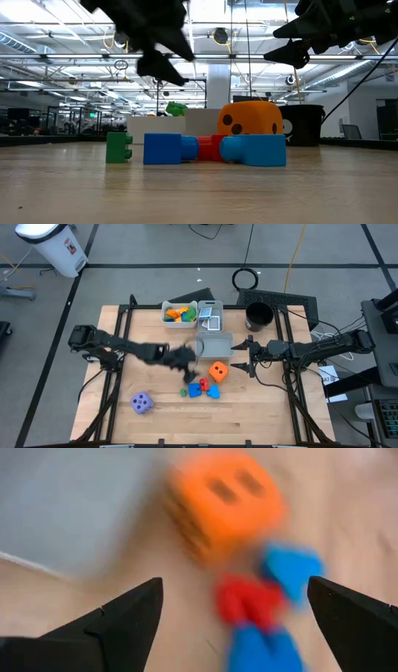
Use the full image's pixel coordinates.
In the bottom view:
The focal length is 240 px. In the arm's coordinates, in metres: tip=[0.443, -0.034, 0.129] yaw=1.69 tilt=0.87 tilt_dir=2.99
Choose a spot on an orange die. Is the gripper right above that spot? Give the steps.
Orange die: at (224, 493)
Where the gripper would land: (181, 624)
Gap right in the picture ≈ 0.015 m
Gap up in the picture ≈ 0.092 m
Picture right, in the arm's axes = (cos(yaw), sin(yaw)) = (cos(1.69), sin(1.69)) = (-0.119, 0.993)
Picture up, in the arm's axes = (-sin(yaw), cos(yaw)) = (-0.993, -0.119)
Move = gap right × picture right + gap up × picture up = 0.015 × (-0.119, 0.993) + 0.092 × (-0.993, -0.119) = (-0.093, 0.004) m
New position = tip + move = (0.443, -0.034) + (-0.093, 0.004) = (0.350, -0.030) m
Length of the move = √((-0.093)² + 0.004²) = 0.093 m
Lined up (within 0.02 m)? 0.093 ≥ 0.02, so no
